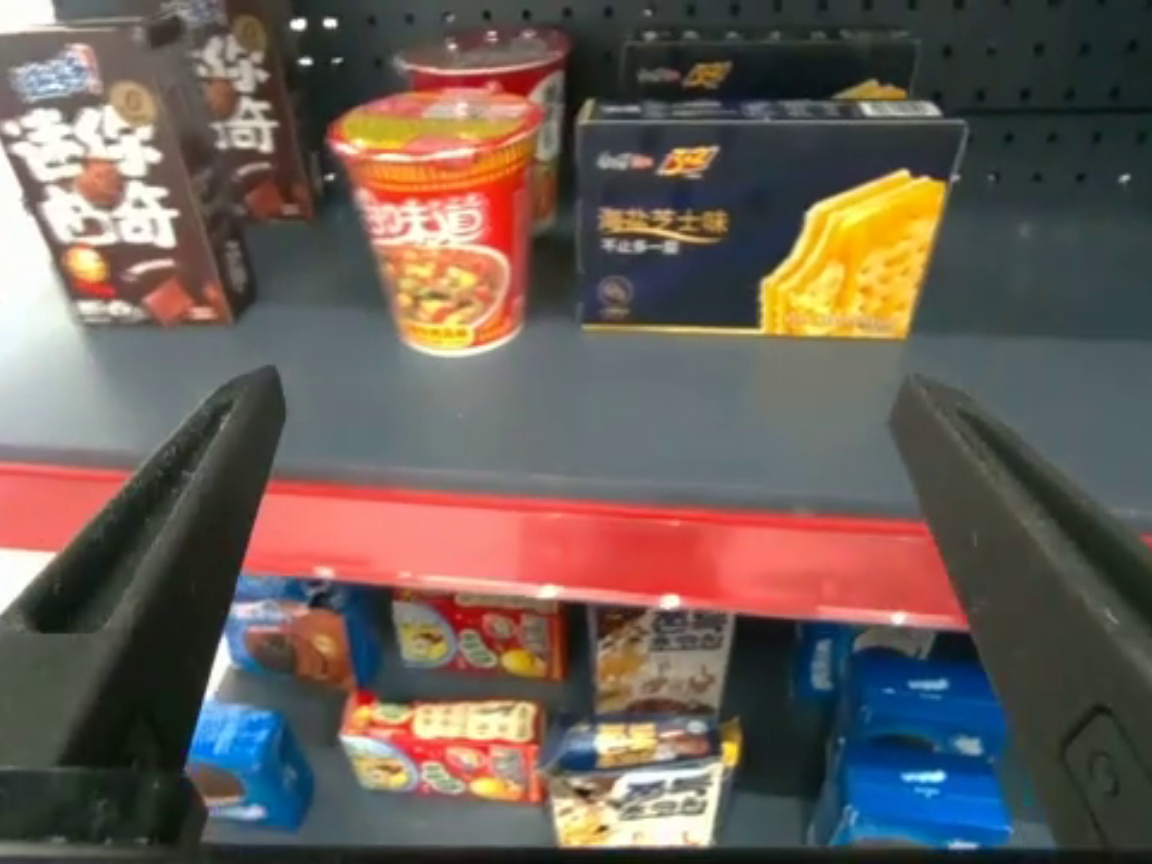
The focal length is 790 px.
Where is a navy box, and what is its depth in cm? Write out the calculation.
Position in the image: (766, 229)
Edge pixels: (577, 220), (939, 220)
Size in pixels = 939 - 577 = 362 px
Real size ≈ 15.8 cm
Depth = focal length * real size / size in pixels = 790 * 15.8 / 362 = 34.5 cm
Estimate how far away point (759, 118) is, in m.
0.327
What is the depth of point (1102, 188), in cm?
46.6
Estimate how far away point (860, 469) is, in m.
0.286
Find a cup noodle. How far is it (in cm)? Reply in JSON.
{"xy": [442, 217], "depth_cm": 33.1}
